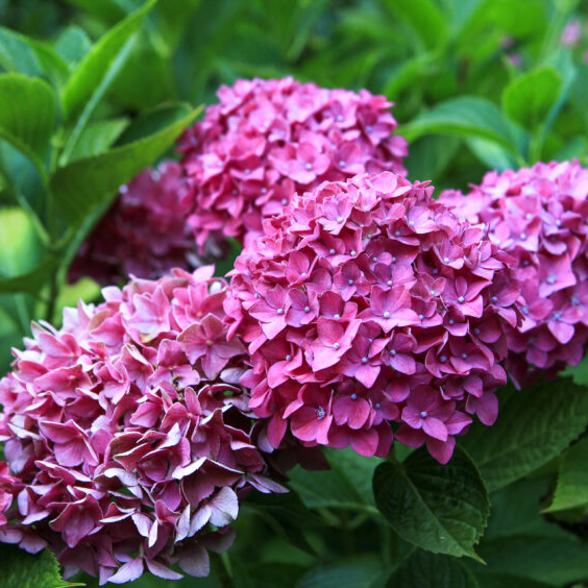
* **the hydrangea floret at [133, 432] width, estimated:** 147 millimeters.
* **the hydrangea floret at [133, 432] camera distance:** 688 millimeters.
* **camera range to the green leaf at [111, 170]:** 847 millimeters.
